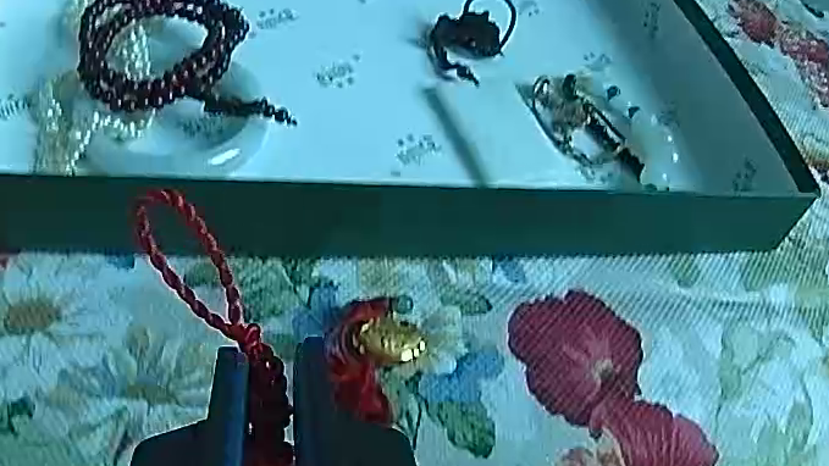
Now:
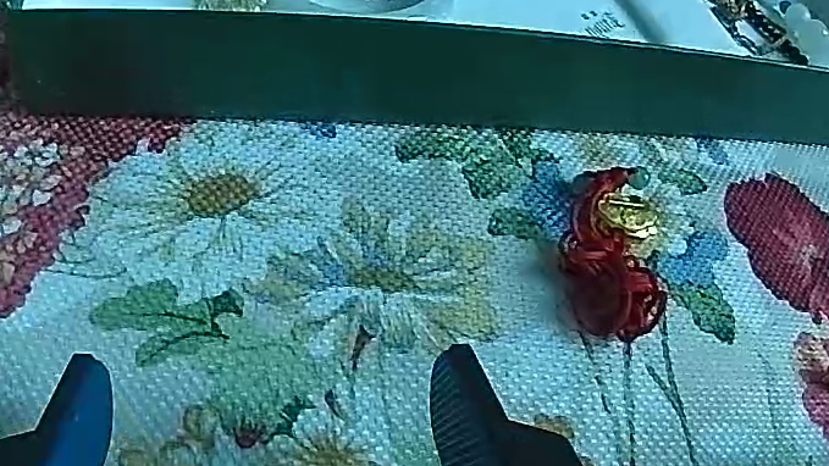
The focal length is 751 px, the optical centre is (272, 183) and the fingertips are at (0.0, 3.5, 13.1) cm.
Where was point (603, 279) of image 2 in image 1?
[342, 401]
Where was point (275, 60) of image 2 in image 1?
[82, 207]
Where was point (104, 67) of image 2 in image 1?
out of view
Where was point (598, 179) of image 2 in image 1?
[360, 308]
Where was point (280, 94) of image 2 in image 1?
[89, 232]
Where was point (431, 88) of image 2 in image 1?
[222, 225]
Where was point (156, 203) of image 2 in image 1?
out of view
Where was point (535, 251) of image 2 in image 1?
[295, 370]
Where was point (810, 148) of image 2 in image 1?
[628, 259]
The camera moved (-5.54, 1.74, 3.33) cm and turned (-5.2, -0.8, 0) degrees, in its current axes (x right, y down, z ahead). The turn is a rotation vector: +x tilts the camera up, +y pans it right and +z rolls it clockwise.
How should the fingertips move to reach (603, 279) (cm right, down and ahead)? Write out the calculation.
Match in image 1: (342, 401)
Lens distortion: too large to triangulate
Estimated depth ~ 16.1 cm
Right of the camera ~ 7.7 cm
Down from the camera ~ 2.2 cm
From the fingertips = (right, down, depth) - fingertips = (7.7, 2.2, 16.1) - (0.0, 3.5, 13.1) = (7.7, -1.3, 3.0) cm
Between the fingers? no
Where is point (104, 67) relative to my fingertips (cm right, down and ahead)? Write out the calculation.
Match in image 1: out of view, so can't triangulate
Estimated depth ~ 17.5 cm
Right of the camera = (x - centre x) * depth / focal length = (104 - 272) * 17.5 / 751 = -3.9 cm
Down from the camera = (y - centre y) * depth / focal length = (67 - 183) * 17.5 / 751 = -2.7 cm
From the fingertips = (right, down, depth) - fingertips = (-3.9, -2.7, 17.5) - (0.0, 3.5, 13.1) = (-3.9, -6.2, 4.4) cm
Between the fingers? no
